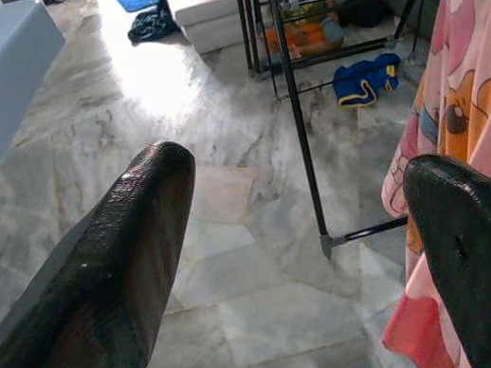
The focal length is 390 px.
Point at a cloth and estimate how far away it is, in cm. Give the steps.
Location: (358, 82)
Edge pixels: (334, 92), (395, 73)
Size in pixels = √((395 - 334)² + (92 - 73)²) = 64 px
Actual size ≈ 21.1 cm
Distance from the camera = focal length × actual size / size in pixels = 390 × 21.1 / 64 = 128.6 cm
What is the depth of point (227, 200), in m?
1.051
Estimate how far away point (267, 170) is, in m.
1.111
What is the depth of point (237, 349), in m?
0.778
